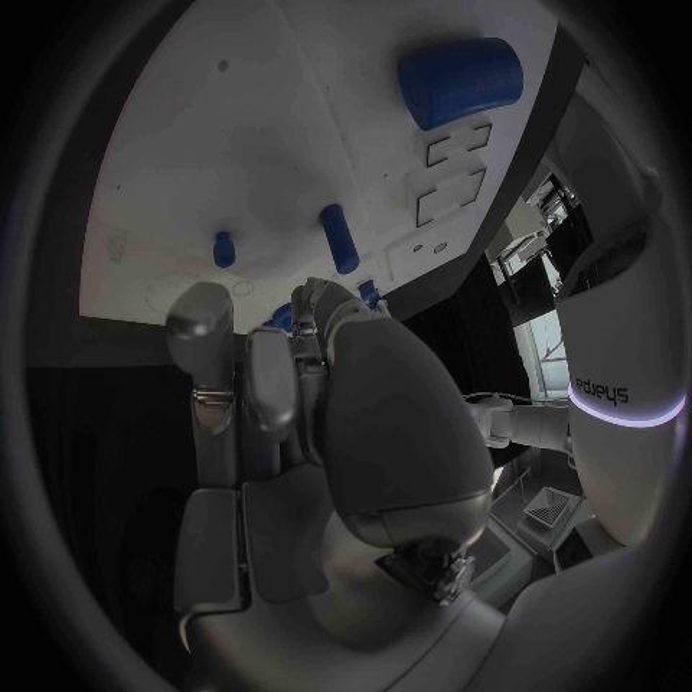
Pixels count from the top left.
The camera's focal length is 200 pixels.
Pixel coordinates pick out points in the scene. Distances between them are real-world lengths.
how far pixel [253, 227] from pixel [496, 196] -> roughly 29 centimetres
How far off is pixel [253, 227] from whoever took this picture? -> roughly 10 centimetres
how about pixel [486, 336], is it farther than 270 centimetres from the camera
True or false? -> false
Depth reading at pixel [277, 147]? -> roughly 7 centimetres
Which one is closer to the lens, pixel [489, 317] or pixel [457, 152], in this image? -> pixel [457, 152]
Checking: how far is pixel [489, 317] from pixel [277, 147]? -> roughly 178 centimetres
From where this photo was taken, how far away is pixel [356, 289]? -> roughly 27 centimetres
